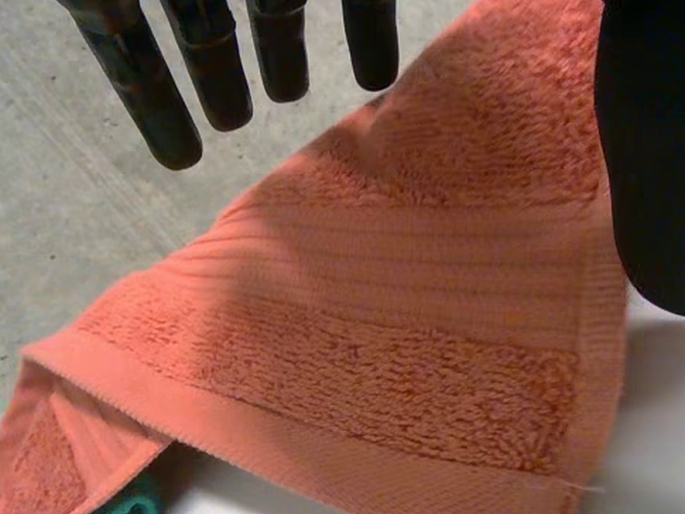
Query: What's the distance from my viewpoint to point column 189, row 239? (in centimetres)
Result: 53.2
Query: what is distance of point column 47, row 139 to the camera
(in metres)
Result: 0.474
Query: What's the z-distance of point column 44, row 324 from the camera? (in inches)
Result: 18.4
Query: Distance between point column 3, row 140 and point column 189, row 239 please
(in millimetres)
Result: 168
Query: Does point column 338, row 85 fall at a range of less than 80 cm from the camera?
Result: yes
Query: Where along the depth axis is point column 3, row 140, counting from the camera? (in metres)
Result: 0.458
